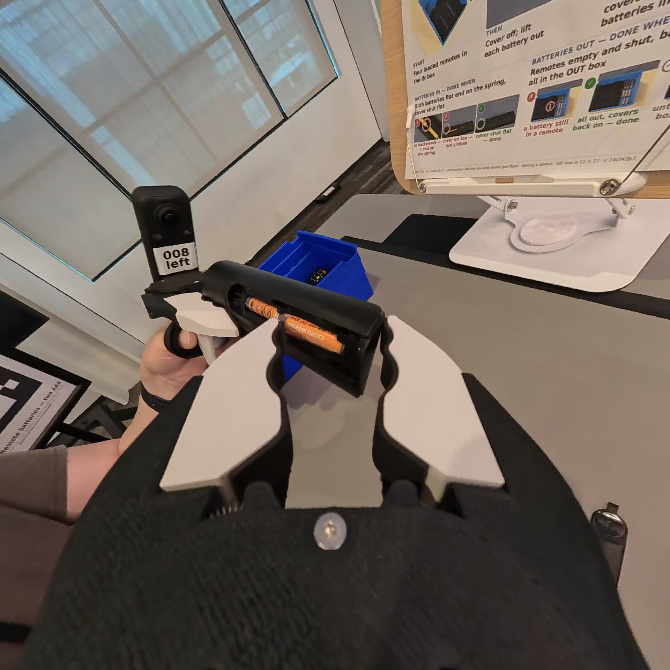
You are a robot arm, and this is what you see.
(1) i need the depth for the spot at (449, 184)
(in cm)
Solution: ~33 cm
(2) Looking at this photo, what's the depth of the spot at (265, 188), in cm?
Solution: ~276 cm
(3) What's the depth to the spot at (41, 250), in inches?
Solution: ~81 in
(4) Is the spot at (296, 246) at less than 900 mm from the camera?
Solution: yes
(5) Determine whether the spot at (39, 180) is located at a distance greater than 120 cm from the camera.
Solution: yes
